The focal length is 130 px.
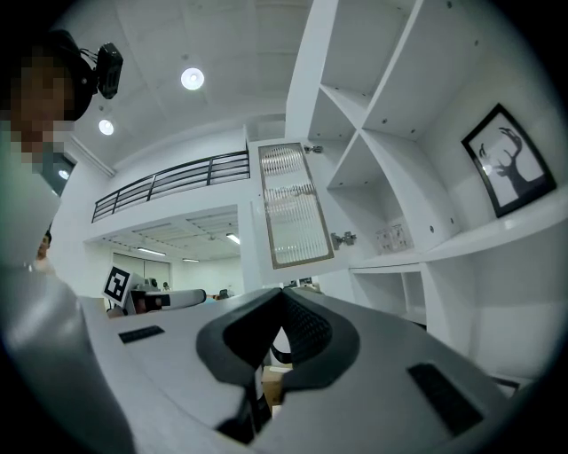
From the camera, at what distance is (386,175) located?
22.6cm

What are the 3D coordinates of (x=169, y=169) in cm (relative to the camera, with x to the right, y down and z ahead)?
(-268.6, -126.7, 244.3)

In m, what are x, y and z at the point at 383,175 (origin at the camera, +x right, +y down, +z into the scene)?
(0.405, -0.198, 0.454)

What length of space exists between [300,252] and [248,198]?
1.783m

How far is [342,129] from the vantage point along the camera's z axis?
57.0cm

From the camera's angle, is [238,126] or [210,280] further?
[210,280]

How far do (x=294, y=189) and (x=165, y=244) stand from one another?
193.52 inches

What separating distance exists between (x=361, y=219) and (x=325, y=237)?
0.174 meters

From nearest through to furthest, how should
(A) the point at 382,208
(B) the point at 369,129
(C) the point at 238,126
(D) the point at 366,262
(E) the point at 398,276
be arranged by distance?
(B) the point at 369,129, (D) the point at 366,262, (E) the point at 398,276, (A) the point at 382,208, (C) the point at 238,126

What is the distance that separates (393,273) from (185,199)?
277.4 cm

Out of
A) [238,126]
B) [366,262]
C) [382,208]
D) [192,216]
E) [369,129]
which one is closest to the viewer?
[369,129]

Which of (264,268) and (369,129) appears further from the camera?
(264,268)

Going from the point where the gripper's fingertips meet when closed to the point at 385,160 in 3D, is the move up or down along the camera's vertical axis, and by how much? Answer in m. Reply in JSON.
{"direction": "up", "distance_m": 0.185}

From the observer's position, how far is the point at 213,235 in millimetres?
3402

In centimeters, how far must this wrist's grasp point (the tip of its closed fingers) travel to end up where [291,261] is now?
33.4

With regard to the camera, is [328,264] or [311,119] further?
[311,119]

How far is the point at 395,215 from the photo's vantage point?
17.05 inches

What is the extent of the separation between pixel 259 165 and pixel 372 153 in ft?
1.435

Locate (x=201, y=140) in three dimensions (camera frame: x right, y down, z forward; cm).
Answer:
(-225.4, -229.3, 299.9)

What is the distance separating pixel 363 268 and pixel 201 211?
2339mm

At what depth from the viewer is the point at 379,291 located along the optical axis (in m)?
0.389

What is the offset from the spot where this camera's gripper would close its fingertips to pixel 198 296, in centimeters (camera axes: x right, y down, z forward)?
(-14.1, 7.3, 8.6)

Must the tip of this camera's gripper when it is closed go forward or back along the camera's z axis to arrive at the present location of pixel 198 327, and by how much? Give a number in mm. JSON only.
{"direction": "back", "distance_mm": 66}

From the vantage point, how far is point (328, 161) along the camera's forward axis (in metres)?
0.572

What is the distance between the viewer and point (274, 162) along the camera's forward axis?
0.562m

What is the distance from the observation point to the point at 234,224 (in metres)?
3.198

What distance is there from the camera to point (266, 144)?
0.598 meters
